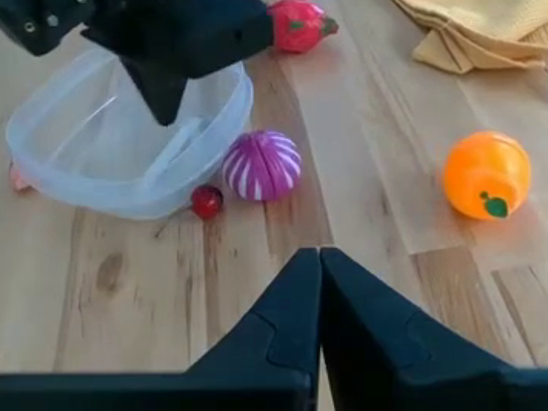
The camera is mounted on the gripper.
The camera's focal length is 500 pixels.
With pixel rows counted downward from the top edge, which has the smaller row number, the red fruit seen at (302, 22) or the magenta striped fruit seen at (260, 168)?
The red fruit.

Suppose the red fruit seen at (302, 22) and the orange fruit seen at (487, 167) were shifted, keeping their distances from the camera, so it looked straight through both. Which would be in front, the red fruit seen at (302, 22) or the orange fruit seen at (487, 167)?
The orange fruit.

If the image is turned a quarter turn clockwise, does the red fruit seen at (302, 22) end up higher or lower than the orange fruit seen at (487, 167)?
Higher.

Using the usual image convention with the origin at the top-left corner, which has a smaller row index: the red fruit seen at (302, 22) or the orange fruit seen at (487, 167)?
The red fruit.

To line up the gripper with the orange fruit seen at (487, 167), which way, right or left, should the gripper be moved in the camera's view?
Right.

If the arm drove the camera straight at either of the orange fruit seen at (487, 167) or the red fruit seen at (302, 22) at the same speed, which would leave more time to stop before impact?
The red fruit.

